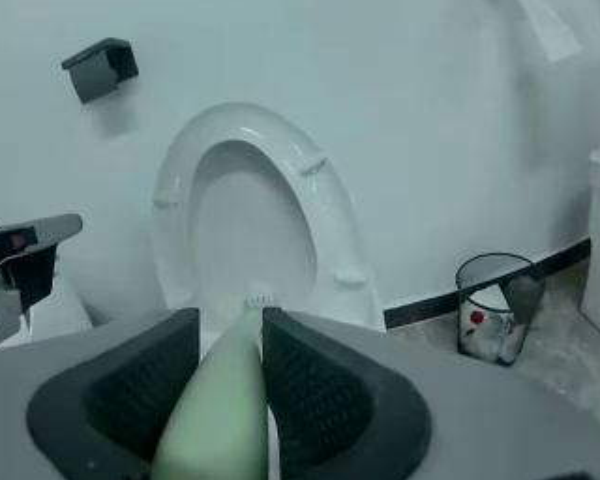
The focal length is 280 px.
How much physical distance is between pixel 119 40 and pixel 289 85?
1.521ft

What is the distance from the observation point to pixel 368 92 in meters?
0.65

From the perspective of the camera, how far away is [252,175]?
1.557 feet

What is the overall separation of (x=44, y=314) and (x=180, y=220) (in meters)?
0.51

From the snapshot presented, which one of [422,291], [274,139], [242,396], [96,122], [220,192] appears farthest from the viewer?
[422,291]

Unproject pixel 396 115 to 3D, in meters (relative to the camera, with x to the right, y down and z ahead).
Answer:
(0.258, -0.305, 0.684)

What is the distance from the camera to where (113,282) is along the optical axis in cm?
89.3

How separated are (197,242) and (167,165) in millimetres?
147

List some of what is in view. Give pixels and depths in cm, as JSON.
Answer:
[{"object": "lid", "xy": [244, 207], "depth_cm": 49.1}]

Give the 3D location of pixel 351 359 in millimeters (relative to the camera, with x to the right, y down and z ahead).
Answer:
(15, 33, 80)

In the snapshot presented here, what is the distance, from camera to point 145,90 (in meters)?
0.61

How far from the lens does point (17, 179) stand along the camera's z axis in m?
0.69

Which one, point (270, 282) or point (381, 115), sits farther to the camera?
point (381, 115)

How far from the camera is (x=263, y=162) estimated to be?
44.2cm

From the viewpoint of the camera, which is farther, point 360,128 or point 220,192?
point 360,128

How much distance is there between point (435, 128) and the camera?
705 millimetres

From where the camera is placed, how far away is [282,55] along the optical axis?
596mm

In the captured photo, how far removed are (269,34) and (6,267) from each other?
0.69 meters
